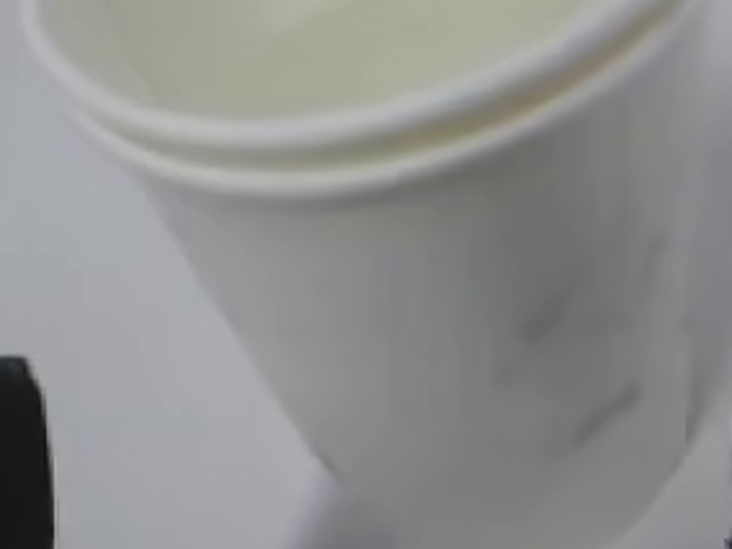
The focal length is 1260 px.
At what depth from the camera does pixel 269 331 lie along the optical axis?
0.137 metres

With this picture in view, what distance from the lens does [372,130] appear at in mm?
105

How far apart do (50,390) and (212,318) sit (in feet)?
0.095

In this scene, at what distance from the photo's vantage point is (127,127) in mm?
116

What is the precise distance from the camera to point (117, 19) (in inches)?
5.58

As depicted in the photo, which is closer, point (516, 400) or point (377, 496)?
point (516, 400)

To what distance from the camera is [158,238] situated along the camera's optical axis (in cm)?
23.2

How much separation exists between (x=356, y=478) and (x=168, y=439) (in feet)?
0.153

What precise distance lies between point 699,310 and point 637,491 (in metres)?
0.037

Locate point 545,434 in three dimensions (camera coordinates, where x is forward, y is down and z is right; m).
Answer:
(0.148, 0.018, 0.021)

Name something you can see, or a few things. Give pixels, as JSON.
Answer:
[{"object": "cup", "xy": [398, 106]}]

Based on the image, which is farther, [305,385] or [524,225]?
[305,385]

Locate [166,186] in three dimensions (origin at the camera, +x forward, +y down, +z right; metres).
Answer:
(0.120, -0.008, -0.019)

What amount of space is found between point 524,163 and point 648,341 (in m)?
0.046

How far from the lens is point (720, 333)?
188 mm

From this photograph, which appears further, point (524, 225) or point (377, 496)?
point (377, 496)

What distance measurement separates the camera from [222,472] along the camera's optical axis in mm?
195

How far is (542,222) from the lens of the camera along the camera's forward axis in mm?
121
